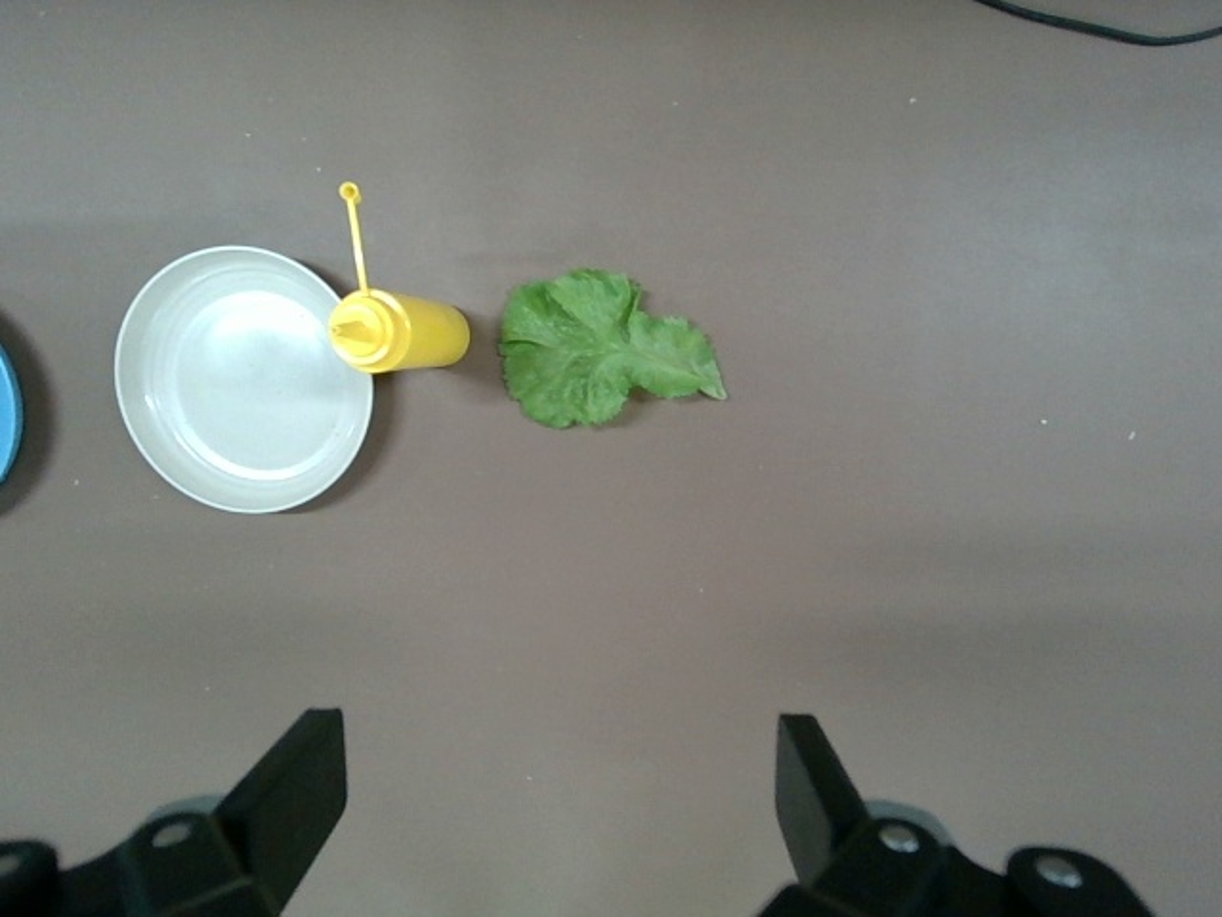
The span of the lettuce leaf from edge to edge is 0.143 m.
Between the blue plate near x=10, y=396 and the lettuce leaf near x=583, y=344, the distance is 0.441 m.
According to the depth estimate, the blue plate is 0.560 m from the camera.
